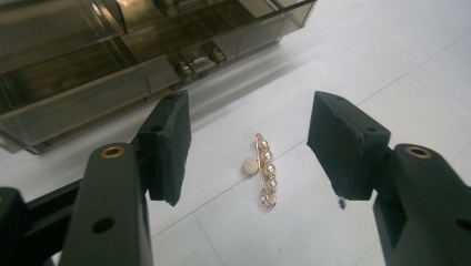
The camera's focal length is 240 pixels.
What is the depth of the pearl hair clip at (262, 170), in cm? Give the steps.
Real size ≈ 2.2 cm
Endpoints: (246, 173), (275, 168)
Apparent size = √((275 − 246)² + (173 − 168)²) = 29 px
Distance from the camera = focal length × real size / apparent size = 240 × 2.2 / 29 = 18.2 cm
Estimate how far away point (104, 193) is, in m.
0.06
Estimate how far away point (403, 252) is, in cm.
6.1
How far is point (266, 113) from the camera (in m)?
0.21
